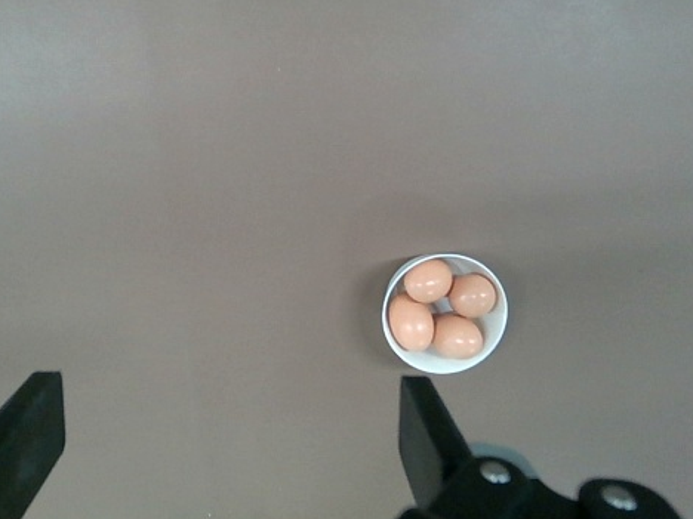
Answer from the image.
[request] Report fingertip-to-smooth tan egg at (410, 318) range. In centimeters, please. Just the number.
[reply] 40.9
